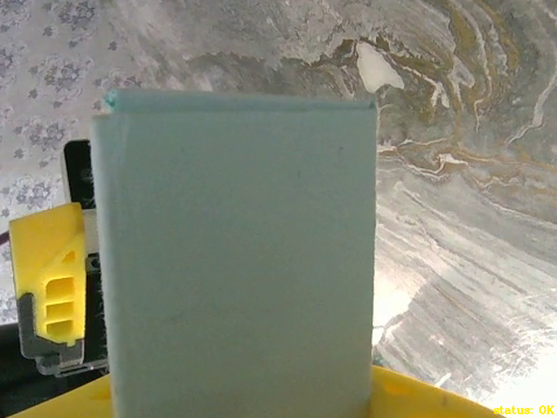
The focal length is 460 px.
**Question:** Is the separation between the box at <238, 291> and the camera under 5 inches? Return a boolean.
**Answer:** true

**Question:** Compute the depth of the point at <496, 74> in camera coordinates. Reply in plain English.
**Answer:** The point at <496, 74> is at a depth of 4.4 inches.

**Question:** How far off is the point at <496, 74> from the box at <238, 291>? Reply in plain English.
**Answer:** The box at <238, 291> and the point at <496, 74> are 3.4 inches apart.

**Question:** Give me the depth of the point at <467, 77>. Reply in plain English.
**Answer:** The depth of the point at <467, 77> is 4.7 inches.

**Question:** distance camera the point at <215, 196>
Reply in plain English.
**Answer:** In this image, the depth of the point at <215, 196> is roughly 2.3 inches.

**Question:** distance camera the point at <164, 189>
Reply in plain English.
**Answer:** The distance from the camera to the point at <164, 189> is 2.3 inches.

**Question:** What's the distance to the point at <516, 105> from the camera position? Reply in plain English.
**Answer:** From the viewpoint of this photo, the point at <516, 105> is 4.4 inches away.

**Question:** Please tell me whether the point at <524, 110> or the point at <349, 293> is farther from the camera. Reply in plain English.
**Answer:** When the point at <524, 110> and the point at <349, 293> are compared by camera distance, the farther is the point at <524, 110>.

